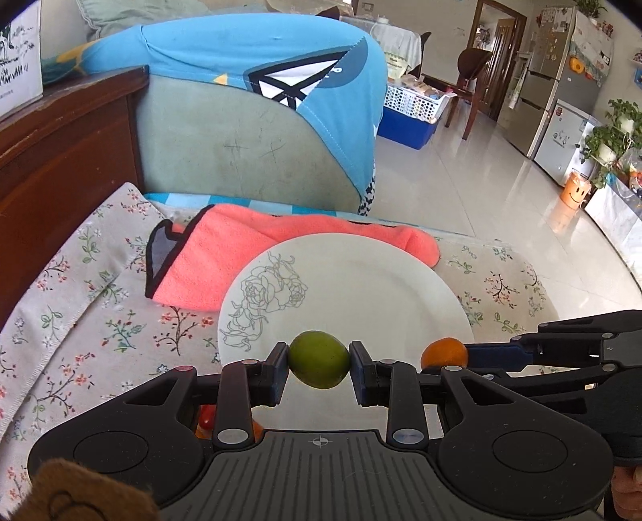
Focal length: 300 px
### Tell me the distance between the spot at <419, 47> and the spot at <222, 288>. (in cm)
249.2 cm

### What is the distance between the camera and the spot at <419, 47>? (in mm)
1739 mm

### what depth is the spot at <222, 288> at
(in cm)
24.1 cm

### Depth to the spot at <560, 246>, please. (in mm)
1191 mm

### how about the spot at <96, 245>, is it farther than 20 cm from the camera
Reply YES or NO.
YES

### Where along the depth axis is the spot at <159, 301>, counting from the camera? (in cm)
22.5 cm

